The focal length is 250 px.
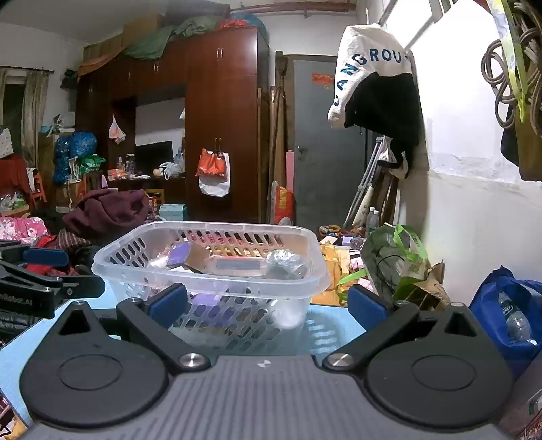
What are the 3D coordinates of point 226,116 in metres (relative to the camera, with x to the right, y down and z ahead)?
(-0.406, -1.070, 2.264)

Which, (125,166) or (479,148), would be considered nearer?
(479,148)

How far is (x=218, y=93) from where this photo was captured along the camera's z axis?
2.208 m

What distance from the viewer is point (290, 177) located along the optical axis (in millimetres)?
2684

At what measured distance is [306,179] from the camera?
102.98 inches

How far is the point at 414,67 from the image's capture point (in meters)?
0.958

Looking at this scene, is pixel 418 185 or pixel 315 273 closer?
pixel 315 273

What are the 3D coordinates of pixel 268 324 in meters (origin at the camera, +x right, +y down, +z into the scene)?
(0.000, 0.106, 0.262)

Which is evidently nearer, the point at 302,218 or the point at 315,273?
the point at 315,273

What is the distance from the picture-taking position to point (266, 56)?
2.357 m

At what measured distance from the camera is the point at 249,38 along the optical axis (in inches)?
78.47

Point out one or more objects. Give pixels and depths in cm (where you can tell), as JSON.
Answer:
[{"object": "purple box", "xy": [180, 256], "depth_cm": 34.2}, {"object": "wardrobe", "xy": [220, 118], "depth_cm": 228.0}, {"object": "green plastic bag", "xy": [400, 257]}, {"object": "bottle", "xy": [515, 322]}, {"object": "basket", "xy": [210, 274]}]

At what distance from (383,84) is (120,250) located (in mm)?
1264

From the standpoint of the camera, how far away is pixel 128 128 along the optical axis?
111.23 inches

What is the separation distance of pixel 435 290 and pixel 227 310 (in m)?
0.697

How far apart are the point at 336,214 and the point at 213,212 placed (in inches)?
50.99

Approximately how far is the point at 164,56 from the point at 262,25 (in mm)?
1150

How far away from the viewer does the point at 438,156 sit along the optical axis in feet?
2.869
